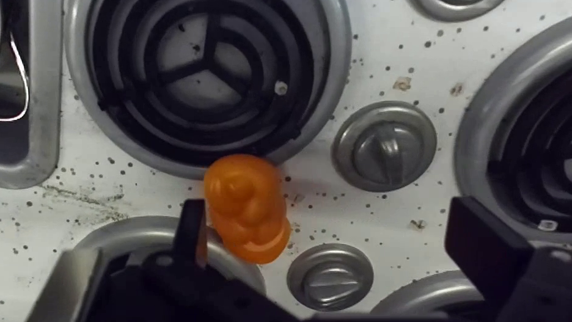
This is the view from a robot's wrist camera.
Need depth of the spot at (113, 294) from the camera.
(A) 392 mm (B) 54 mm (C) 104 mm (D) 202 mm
(C) 104 mm
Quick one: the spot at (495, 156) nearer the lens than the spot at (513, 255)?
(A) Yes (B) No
(B) No
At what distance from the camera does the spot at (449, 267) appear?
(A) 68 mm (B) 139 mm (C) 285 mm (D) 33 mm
(C) 285 mm
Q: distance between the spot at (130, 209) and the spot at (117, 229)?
14 mm
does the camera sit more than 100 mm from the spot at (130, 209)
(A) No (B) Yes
(B) Yes
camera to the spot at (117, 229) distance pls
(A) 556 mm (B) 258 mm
(B) 258 mm
